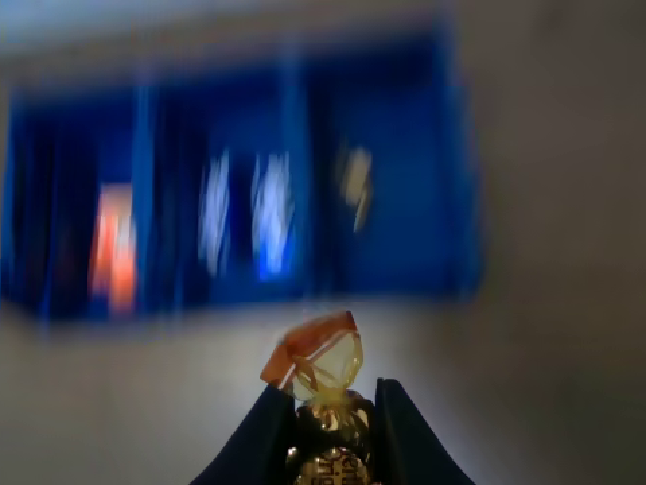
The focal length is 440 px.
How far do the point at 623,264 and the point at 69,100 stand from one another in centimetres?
37.9

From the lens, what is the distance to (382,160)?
308mm

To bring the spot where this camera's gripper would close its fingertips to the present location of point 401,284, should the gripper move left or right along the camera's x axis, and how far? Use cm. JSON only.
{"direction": "right", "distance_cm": 4.8}

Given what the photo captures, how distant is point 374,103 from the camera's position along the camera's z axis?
316mm

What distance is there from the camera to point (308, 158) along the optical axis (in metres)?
0.299

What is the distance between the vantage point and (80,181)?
13.00 inches

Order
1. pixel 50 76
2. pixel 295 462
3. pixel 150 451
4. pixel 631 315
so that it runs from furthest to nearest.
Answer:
pixel 50 76
pixel 150 451
pixel 631 315
pixel 295 462

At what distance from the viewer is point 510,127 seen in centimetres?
29.8

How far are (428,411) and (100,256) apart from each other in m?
0.258

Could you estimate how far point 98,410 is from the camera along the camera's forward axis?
13.09 inches

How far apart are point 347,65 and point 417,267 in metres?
0.145

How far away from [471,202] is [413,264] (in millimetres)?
55

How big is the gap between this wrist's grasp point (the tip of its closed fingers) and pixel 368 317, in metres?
0.205

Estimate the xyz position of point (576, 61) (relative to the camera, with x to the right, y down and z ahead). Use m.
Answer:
(0.176, -0.126, 0.295)

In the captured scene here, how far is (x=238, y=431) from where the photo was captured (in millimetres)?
69

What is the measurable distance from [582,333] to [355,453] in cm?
25.3

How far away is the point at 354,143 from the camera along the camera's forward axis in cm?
31.3

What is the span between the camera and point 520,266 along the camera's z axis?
285 millimetres

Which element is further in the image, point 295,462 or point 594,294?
point 594,294

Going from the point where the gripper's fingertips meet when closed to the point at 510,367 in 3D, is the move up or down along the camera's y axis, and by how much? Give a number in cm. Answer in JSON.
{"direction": "down", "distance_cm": 5.1}

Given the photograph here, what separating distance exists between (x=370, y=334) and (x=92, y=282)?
208 mm

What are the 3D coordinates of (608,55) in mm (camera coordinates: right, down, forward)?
(197, -128, 291)

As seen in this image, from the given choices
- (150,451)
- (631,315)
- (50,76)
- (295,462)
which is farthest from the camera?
(50,76)

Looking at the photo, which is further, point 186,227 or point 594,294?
point 186,227

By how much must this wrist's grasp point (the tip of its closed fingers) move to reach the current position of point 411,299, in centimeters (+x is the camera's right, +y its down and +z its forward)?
(5.4, 0.9, 19.9)

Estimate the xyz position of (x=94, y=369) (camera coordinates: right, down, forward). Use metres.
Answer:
(-0.171, 0.096, 0.337)

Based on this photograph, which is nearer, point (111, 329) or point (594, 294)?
point (594, 294)
